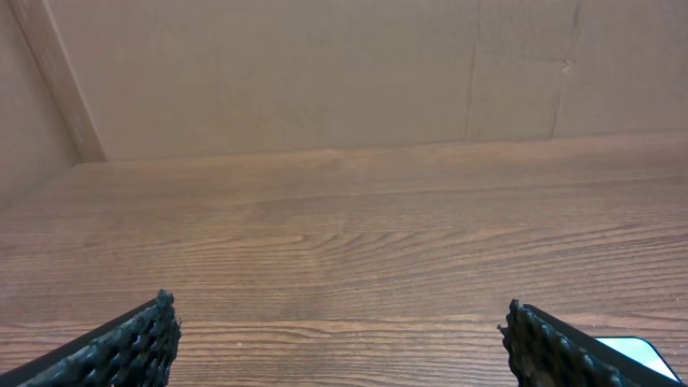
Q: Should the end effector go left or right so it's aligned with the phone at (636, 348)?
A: right
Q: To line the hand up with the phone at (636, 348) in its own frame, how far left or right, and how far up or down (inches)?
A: right 6.3, down 3.4
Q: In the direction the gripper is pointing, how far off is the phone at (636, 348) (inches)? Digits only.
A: 2.5
